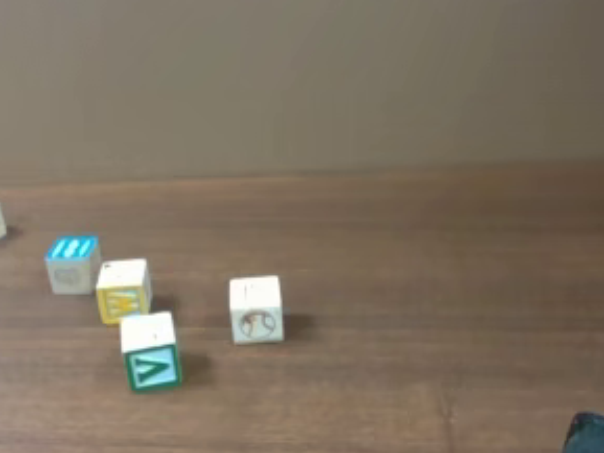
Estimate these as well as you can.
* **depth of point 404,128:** 610 mm.
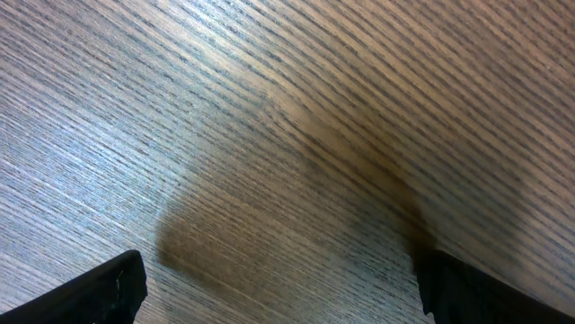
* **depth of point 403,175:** 92 mm.
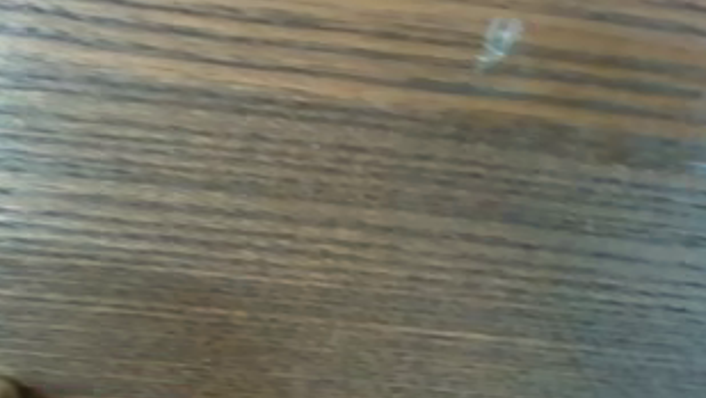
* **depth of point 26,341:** 101 mm.
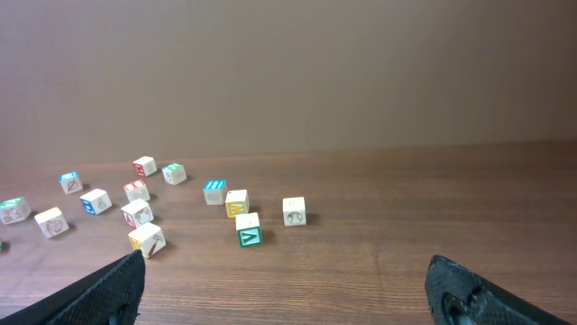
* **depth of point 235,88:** 583 mm.
